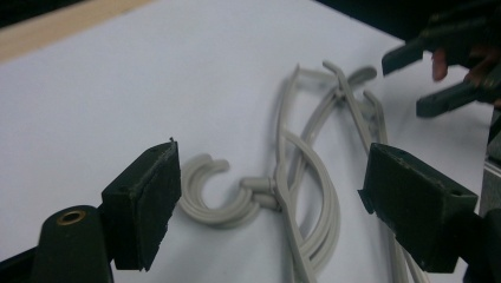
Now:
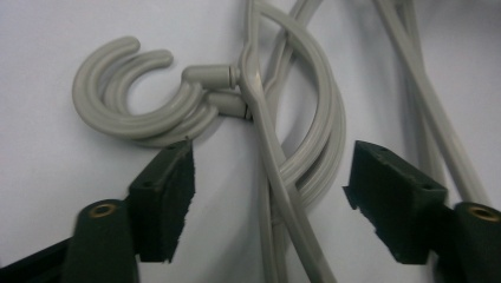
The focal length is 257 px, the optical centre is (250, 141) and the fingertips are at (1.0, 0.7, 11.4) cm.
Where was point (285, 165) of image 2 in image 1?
[303, 245]
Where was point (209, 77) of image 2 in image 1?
[257, 185]
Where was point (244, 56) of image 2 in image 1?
[277, 170]
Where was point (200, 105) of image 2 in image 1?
[249, 201]
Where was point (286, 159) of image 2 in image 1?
[303, 241]
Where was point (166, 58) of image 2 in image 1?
[225, 165]
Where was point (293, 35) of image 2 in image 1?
[306, 153]
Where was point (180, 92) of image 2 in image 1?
[238, 194]
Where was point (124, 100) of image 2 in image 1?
[201, 194]
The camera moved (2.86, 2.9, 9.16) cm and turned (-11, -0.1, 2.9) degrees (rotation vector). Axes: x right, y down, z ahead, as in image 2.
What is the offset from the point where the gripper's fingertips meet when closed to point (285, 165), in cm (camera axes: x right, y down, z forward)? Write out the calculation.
Match in image 1: (303, 245)
Lens distortion: small
With the camera's turn undone = (303, 245) rotated by (11, 0.1, -2.9) degrees = (304, 189)
Shift in y = 189 − 165 = 24 px
Pixels from centre = 189 − 141 = 48 px
Depth = (focal length × move down − pixels from centre × move ahead) ÷ shift = (257 × 2.9 − 48 × 9.16) ÷ 24 = (745.3 − 439.68) ÷ 24 = 305.62 ÷ 24 = 12.7 cm
Right of the camera = (x − centre x) × depth ÷ focal length = (285 − 250) × 12.7 ÷ 257 = 1.7 cm
Down from the camera = (y − centre y) × depth ÷ focal length = (165 − 141) × 12.7 ÷ 257 = 1.2 cm
Offset = (right, down, depth) − fingertips = (1.7, 1.2, 12.7) − (1.0, 0.7, 11.4) = (0.7, 0.5, 1.3) cm
Would the fingertips close on that exact spot? maybe
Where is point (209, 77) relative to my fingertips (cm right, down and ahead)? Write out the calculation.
Match in image 1: (257, 185)
Lens distortion: small
With the camera's turn undone = (257, 185) rotated by (11, 0.1, -2.9) degrees = (258, 135)
Shift in y = 135 − 77 = 58 px
Pixels from centre = 135 − 141 = -6 px
Depth = (focal length × move down − pixels from centre × move ahead) ÷ shift = (257 × 2.9 − (-6) × 9.16) ÷ 58 = (745.3 − (-54.96)) ÷ 58 = 800.26 ÷ 58 = 13.8 cm
Right of the camera = (x − centre x) × depth ÷ focal length = (209 − 250) × 13.8 ÷ 257 = -2.2 cm
Down from the camera = (y − centre y) × depth ÷ focal length = (77 − 141) × 13.8 ÷ 257 = -3.4 cm
Offset = (right, down, depth) − fingertips = (-2.2, -3.4, 13.8) − (1.0, 0.7, 11.4) = (-3.2, -4.1, 2.4) cm
Would the fingertips close on that exact spot? no
